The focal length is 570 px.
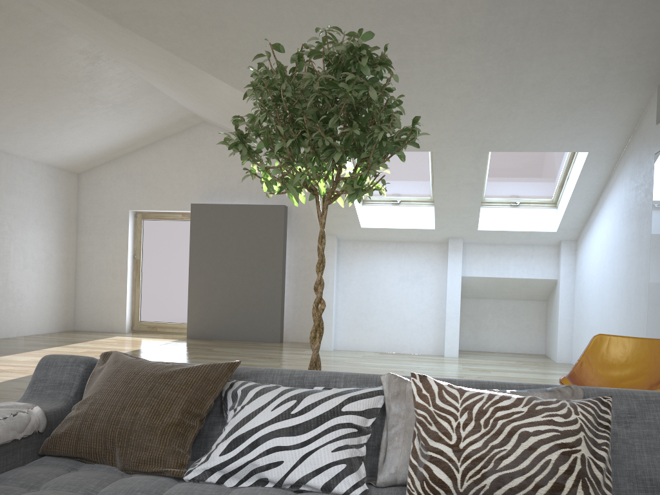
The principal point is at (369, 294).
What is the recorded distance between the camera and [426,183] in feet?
25.0

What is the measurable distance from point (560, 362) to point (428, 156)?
11.2 ft

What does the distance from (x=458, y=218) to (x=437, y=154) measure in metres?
1.51

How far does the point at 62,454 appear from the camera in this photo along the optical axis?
1773 mm

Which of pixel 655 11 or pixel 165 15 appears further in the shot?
pixel 165 15

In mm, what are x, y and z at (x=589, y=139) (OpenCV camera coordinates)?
(2253, -1593, 5863)

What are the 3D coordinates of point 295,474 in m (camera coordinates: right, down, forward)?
(-0.20, 0.50, 1.58)

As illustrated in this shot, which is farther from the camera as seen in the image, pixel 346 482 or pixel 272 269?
pixel 272 269

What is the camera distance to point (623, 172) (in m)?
5.98

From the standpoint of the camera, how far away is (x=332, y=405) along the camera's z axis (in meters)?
1.72

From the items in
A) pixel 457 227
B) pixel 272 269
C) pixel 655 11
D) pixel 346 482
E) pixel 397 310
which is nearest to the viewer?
pixel 346 482

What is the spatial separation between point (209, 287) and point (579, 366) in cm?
702

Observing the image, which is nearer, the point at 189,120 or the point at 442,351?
the point at 442,351

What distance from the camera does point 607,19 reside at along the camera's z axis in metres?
4.46

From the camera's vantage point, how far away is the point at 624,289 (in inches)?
229

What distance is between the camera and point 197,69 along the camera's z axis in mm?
5475

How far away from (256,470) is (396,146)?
4.49ft

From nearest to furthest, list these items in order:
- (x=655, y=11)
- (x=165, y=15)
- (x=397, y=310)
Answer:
(x=655, y=11)
(x=165, y=15)
(x=397, y=310)

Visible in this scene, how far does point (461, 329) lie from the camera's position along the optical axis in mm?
9193

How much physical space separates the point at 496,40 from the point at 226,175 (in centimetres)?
608

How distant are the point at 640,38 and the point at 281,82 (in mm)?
3693

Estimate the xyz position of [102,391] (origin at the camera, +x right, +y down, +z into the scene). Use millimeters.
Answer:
(-851, 308, 1825)

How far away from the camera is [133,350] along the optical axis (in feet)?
25.1
